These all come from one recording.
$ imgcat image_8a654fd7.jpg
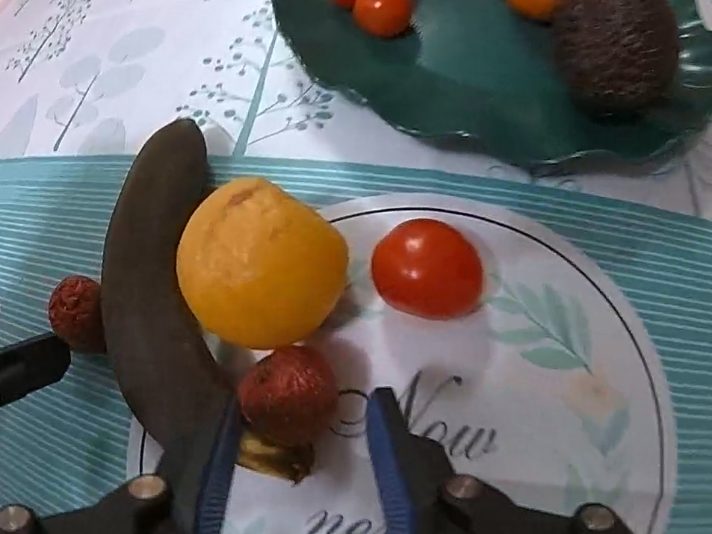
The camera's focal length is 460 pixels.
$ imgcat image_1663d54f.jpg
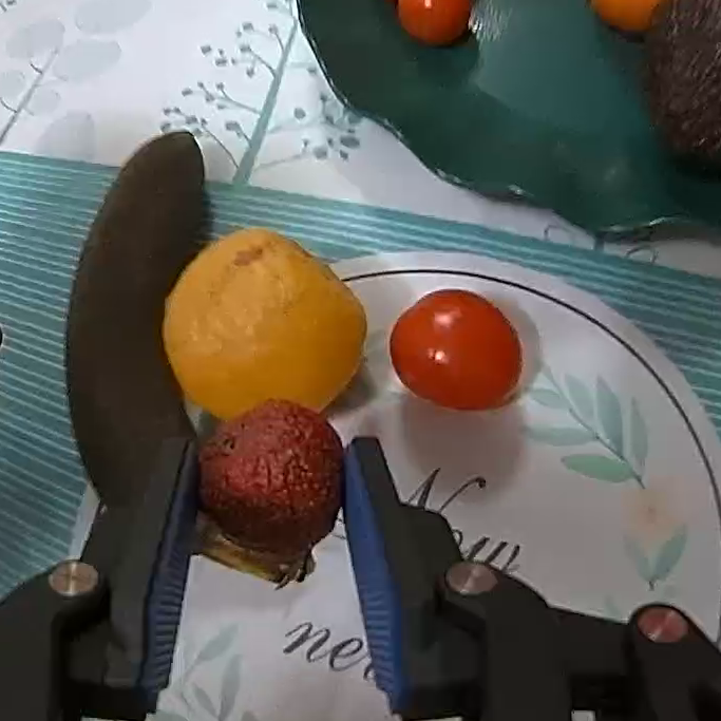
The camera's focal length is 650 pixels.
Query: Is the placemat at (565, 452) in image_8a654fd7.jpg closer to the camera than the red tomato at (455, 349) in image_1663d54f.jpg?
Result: Yes.
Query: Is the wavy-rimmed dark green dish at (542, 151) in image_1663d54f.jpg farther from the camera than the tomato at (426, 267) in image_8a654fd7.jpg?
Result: Yes.
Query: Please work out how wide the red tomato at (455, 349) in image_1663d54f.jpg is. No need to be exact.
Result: 4 centimetres.
